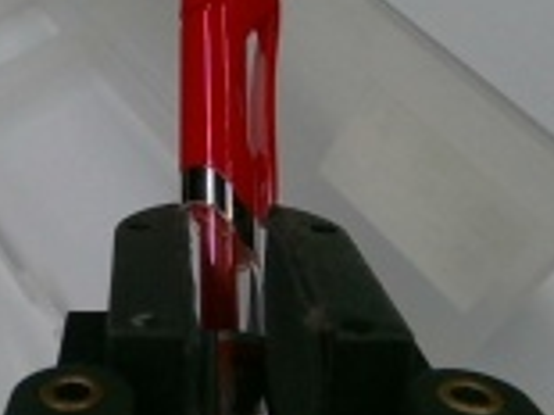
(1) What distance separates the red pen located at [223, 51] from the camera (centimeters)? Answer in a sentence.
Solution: The camera is 9.7 cm from the red pen located at [223, 51].
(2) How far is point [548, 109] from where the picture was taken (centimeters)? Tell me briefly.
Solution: 28.5 cm, roughly.
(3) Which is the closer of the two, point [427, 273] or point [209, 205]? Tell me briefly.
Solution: point [209, 205]
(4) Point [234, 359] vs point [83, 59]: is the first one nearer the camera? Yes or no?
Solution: yes
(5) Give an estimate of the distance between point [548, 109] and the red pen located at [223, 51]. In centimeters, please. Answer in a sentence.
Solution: I get 21.3 cm.
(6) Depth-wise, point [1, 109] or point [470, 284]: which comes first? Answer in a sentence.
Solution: I'd say point [470, 284].
